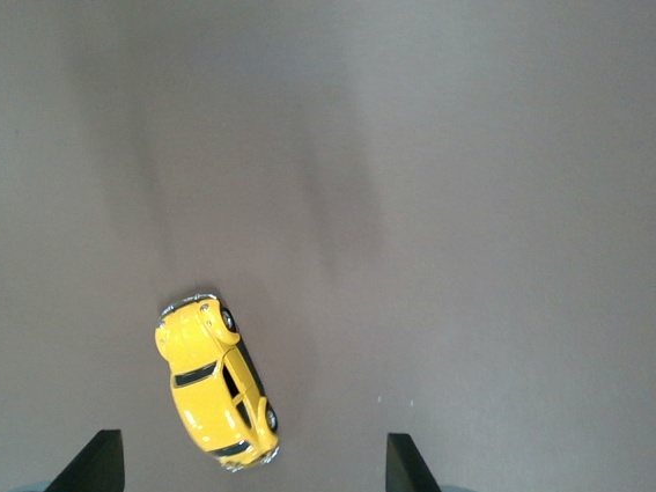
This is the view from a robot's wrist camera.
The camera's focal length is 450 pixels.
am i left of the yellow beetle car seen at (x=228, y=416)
No
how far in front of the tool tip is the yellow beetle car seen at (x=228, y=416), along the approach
Approx. 0.089 m.
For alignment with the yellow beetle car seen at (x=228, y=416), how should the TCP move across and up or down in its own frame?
0.023 m to the left; 0.029 m down.
